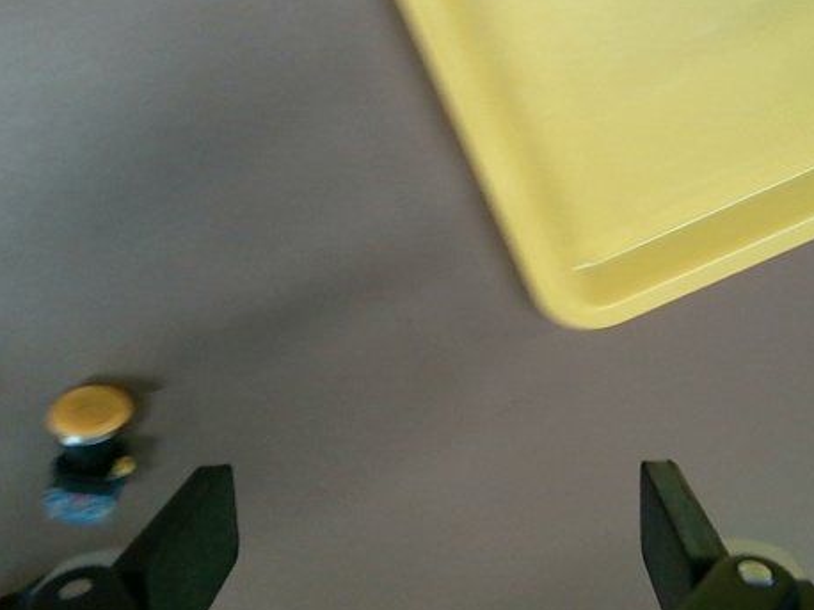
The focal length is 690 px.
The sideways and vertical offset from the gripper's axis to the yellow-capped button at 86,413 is 20.3 centimetres to the left and 6.6 centimetres down.
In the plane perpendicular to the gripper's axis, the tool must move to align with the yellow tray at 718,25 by 13.3 centimetres to the right and 13.9 centimetres up.
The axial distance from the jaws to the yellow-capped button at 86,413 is 20.2 centimetres.
